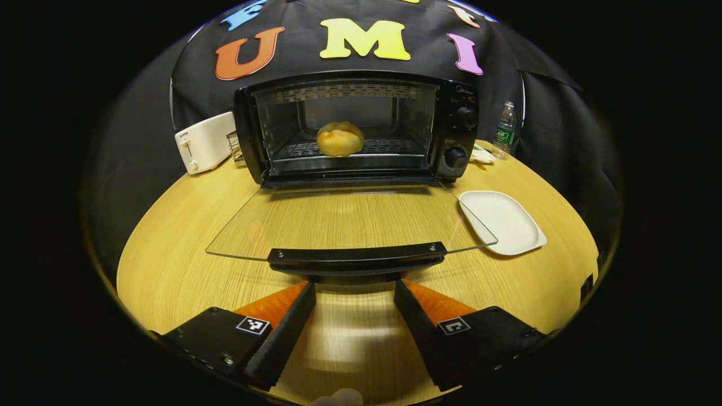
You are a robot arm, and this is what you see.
Tell me how far into the scene pixel <452, 152> sits, measured from the camera. Reply in plain English.
=> 21.1 cm or so.
Pixel <453, 300> or pixel <342, 167>: which one is farther away from the camera? Reply in plain English.
=> Pixel <342, 167>, by depth.
Guess how far pixel <324, 330> is from the lens. Reply in plain English.
=> 11.3 cm or so.
Give the depth of pixel <218, 204> relative to the camera. Reply in plain English.
=> Looks like 23.9 cm.
Measure the straight-line distance from pixel <423, 161> to pixel <452, 152>. Reply in plain English.
=> Roughly 4.5 cm in a straight line.
Please compute the straight-line distance between pixel <506, 231> and pixel <218, 204>. Reply in plain English.
=> Best guess: 44.4 cm.
